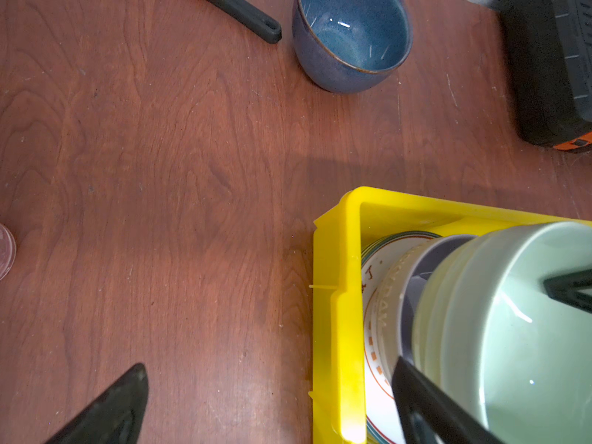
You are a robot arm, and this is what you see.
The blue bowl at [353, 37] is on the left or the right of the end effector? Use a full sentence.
To line up with the blue bowl at [353, 37], the gripper must shift right.
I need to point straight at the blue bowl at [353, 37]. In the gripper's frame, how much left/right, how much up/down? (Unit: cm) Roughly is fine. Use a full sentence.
To center the blue bowl at [353, 37] on the tool axis, the gripper moves 12 cm right and 16 cm up.
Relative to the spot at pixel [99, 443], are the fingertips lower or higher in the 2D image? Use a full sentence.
The fingertips are higher in the 2D image.
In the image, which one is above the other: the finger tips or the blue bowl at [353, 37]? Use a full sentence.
The blue bowl at [353, 37] appears above the finger tips in the image.
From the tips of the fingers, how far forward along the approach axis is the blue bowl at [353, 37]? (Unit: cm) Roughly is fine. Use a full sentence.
Moving straight along its axis, the tool tip reaches the level of the blue bowl at [353, 37] after 35 cm.
